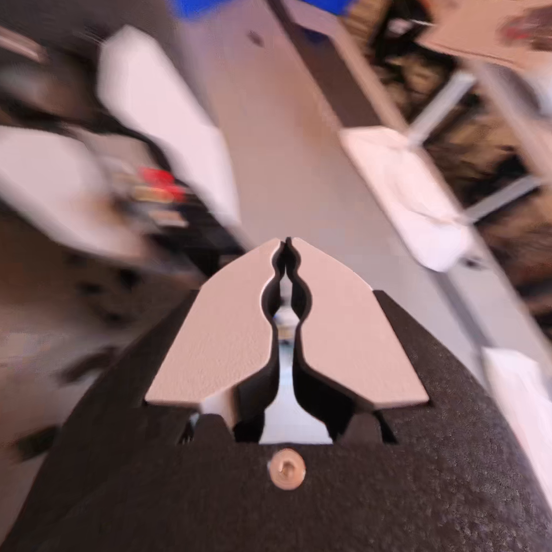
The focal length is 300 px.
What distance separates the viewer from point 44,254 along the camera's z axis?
0.579 feet

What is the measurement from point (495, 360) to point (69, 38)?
44.0 cm

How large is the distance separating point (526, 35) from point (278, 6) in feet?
1.221

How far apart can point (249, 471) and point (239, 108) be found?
13.17 inches

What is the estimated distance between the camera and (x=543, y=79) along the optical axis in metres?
0.215

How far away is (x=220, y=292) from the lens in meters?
0.096

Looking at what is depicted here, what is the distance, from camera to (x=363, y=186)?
14.21 inches

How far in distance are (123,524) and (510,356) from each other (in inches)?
17.64

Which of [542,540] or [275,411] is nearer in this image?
[542,540]

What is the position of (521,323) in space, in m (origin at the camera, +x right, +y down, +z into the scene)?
(0.358, 0.068, 0.420)

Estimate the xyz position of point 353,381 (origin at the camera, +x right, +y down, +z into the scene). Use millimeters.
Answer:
(18, 24, 69)

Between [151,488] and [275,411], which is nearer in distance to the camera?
[151,488]

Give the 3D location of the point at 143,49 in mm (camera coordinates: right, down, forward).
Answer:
(-48, -83, 105)

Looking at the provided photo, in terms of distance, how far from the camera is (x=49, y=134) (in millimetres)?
104

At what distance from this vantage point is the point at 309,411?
77 mm

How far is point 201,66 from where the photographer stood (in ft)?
1.000

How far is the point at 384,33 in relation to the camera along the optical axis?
76.37 inches

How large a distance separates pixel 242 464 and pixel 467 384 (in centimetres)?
5.2

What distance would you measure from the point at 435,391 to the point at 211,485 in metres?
0.049

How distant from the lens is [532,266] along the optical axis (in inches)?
73.56
